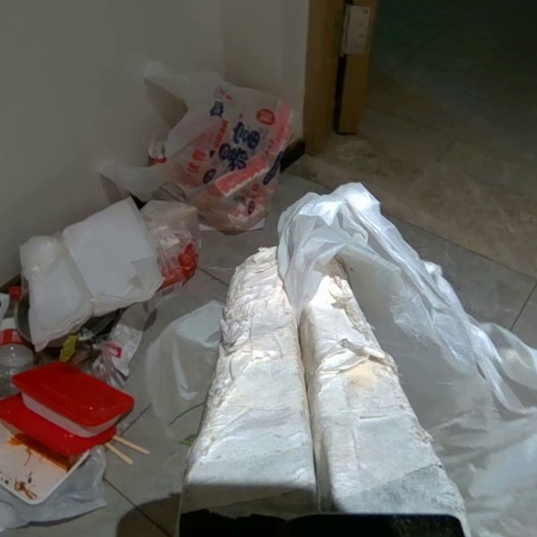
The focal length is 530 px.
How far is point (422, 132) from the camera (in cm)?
134.5
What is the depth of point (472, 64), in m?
1.59
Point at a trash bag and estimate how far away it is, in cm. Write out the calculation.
Location: (228, 139)
Opposite edges: (183, 199), (228, 83)
Apparent span = √((228 - 183)² + (199 - 83)²) = 124 px
Physical span ≈ 24.2 cm
Depth = focal length · physical span / apparent span = 530 · 24.2 / 124 = 103.4 cm
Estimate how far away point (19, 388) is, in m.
0.78
